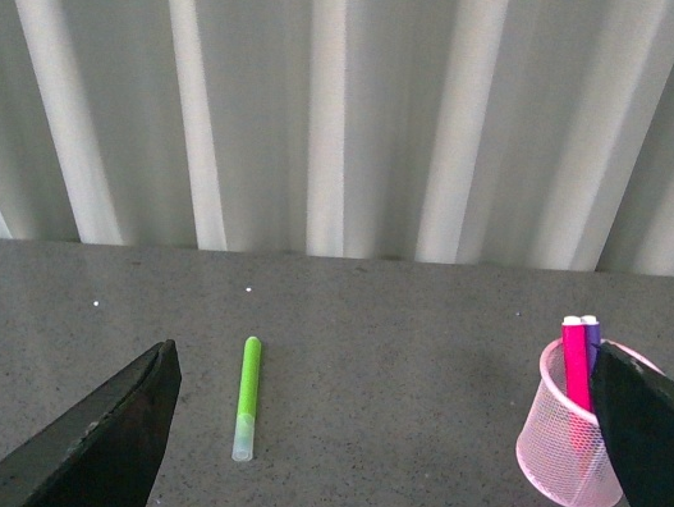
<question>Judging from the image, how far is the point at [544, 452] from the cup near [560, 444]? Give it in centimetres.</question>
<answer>They're about 2.2 centimetres apart.</answer>
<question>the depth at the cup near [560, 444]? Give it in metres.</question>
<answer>Its depth is about 0.360 metres.</answer>
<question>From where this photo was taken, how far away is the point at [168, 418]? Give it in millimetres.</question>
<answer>Close to 95 millimetres.</answer>
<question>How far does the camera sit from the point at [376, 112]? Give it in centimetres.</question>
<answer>Its depth is about 57.4 centimetres.</answer>
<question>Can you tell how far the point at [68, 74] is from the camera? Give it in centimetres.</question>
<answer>54.5 centimetres from the camera.</answer>
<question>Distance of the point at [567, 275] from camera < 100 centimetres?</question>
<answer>Yes.</answer>
